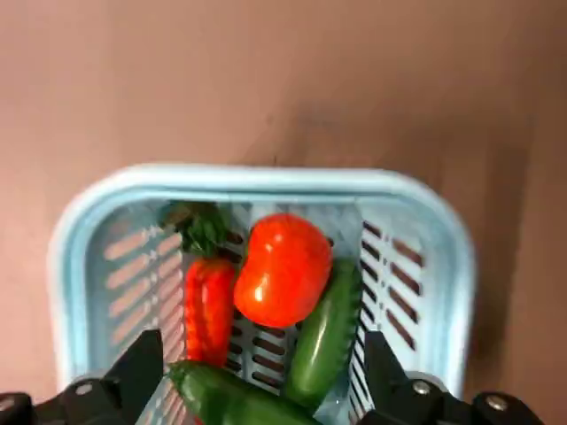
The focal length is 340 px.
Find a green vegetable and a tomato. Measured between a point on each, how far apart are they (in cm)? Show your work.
Green vegetable: pixel (330, 328), depth ≈ 28.2 cm
Tomato: pixel (284, 274), depth ≈ 23.4 cm
Offset in the image plane ≈ 6.4 cm
Depth offset = 28.2 - 23.4 = 4.8 cm
Straight-line distance = sqrt(offset in the image plane^2 + depth offset^2) = sqrt(6.4^2 + 4.8^2) = 8.0 cm
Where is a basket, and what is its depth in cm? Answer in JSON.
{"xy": [119, 266], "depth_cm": 19.4}
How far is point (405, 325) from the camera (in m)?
0.208
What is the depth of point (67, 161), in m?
0.298
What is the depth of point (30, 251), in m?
0.312
